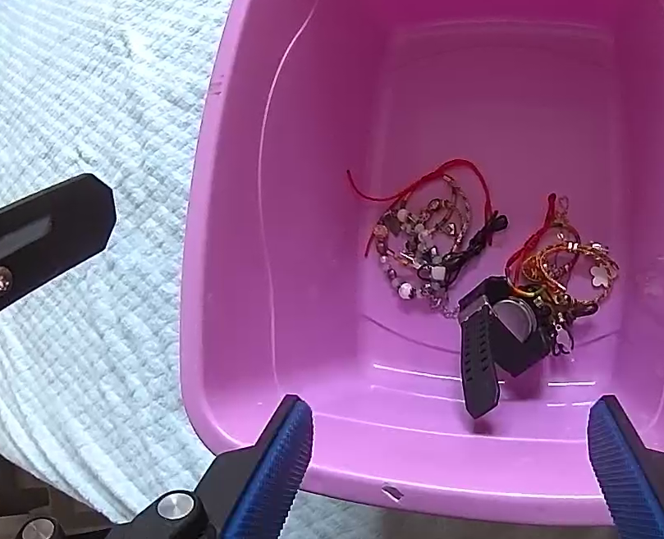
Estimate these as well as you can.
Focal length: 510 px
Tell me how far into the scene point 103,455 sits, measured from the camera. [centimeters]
51.0cm.
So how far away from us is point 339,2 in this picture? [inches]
13.2in.
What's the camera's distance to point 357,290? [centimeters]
39.5cm.
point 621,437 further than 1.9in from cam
Yes.
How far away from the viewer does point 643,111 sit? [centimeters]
28.3cm.
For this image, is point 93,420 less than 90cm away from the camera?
Yes.
